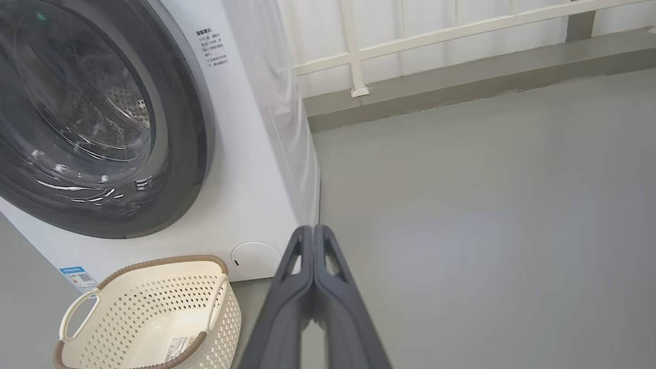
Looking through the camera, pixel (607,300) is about 48.8 cm away.
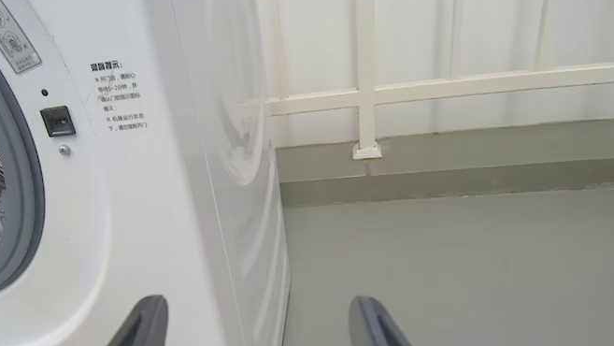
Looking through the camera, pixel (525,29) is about 105.4 cm away.
